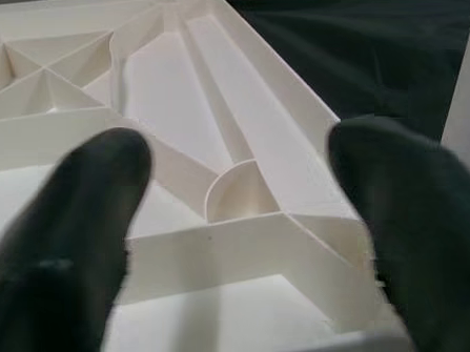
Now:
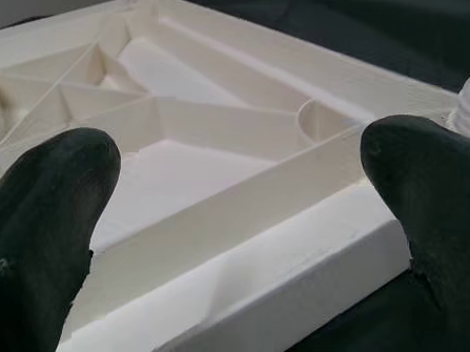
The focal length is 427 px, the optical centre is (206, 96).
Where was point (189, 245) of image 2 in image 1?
hidden
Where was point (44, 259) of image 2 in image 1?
on the gripper
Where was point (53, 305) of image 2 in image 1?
on the gripper
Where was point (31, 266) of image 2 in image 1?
on the gripper
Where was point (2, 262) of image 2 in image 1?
on the gripper
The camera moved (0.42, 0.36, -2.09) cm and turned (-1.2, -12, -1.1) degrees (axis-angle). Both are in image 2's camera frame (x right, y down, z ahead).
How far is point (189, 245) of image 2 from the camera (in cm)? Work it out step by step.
In image 1: hidden, so can't triangulate
Depth ≈ 18.1 cm
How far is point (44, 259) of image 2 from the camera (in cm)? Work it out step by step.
In image 1: it moves with the camera, so can't triangulate
Depth ≈ 6.5 cm
